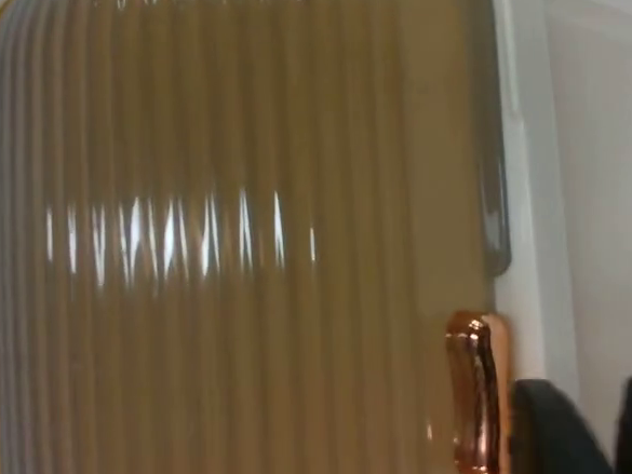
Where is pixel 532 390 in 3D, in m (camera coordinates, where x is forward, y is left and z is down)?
(0.135, -0.044, 0.031)

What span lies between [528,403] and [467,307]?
6.0 cm

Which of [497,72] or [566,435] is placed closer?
[566,435]

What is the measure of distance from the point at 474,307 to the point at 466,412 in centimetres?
2.9

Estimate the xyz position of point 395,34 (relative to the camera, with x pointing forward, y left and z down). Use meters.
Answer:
(0.188, -0.023, -0.057)

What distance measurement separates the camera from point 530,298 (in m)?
0.190

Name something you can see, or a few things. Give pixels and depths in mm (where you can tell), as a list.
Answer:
- copper latch (476, 395): 179 mm
- lid (240, 254)

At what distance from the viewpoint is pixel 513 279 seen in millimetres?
190

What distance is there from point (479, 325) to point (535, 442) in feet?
0.217

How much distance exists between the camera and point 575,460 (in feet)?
0.369

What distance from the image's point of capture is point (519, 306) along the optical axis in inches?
7.46

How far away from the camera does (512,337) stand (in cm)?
18.7

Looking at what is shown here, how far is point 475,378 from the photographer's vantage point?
179 mm

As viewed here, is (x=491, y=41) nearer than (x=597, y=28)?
Yes

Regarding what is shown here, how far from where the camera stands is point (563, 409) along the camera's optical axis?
0.413ft

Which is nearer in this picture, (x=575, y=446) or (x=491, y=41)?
(x=575, y=446)

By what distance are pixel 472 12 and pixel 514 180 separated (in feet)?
0.168

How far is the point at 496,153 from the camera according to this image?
0.635 ft
